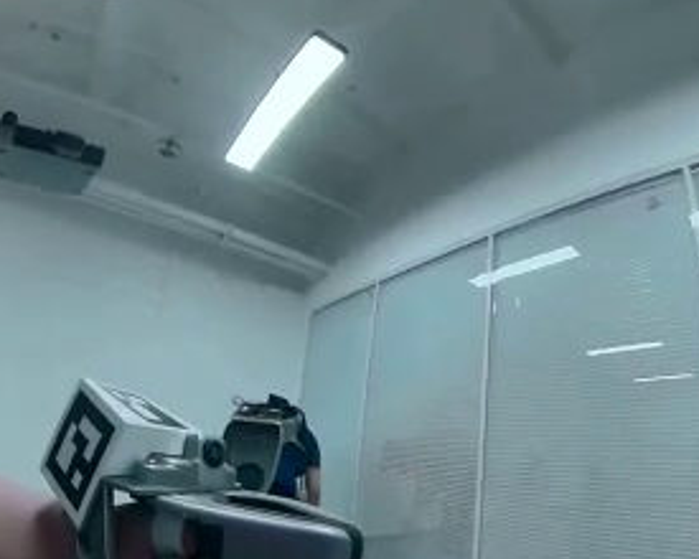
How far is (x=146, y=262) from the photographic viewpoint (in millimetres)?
3369

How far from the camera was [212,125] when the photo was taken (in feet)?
11.67

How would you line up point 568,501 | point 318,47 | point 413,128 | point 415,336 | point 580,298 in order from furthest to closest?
point 413,128
point 415,336
point 318,47
point 580,298
point 568,501

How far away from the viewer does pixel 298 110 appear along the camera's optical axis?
2.17 metres

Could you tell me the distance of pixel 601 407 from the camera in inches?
47.20

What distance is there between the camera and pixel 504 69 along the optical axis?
2349mm

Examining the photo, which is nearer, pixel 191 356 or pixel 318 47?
pixel 318 47

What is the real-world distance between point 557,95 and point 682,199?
109.8 centimetres

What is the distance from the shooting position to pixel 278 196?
3.77m

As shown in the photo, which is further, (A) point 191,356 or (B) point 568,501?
(A) point 191,356

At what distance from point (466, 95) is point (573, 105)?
84.4 centimetres

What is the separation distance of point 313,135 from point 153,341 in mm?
2040

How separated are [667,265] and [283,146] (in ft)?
9.65

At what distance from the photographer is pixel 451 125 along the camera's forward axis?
108.90 inches

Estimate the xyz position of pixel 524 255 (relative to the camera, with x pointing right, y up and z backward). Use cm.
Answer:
(85.2, 15.1, -181.0)

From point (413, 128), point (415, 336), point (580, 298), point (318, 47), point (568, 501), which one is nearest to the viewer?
point (568, 501)

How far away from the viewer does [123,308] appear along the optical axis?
10.361ft

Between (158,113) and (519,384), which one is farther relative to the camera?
(158,113)

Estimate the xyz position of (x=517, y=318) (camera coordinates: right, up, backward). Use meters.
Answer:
(0.786, -0.164, -1.710)

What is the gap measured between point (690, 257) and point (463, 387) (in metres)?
1.21

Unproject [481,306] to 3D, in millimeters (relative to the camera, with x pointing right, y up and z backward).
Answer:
(675, -121, -1927)

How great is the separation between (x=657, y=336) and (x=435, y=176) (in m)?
1.89

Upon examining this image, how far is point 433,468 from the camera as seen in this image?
1.80 meters
